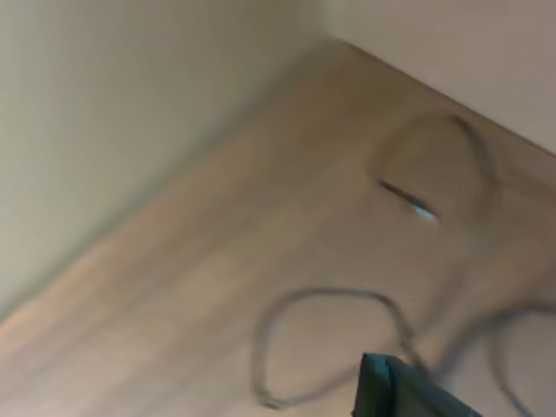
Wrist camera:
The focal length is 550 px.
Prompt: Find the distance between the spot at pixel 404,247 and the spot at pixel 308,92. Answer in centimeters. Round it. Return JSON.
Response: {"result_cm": 26}

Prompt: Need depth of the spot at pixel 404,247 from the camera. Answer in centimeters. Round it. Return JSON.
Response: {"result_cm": 60}

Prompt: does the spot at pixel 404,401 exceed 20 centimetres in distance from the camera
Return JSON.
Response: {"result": false}

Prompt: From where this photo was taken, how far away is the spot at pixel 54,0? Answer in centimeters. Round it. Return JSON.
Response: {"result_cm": 49}

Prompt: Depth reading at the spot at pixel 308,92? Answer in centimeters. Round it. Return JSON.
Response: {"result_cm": 74}

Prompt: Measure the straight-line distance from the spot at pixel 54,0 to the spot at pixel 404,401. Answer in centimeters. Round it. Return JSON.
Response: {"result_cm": 53}

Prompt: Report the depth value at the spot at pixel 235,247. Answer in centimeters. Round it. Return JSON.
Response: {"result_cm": 65}

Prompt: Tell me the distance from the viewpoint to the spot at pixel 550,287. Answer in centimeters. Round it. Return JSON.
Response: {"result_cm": 55}

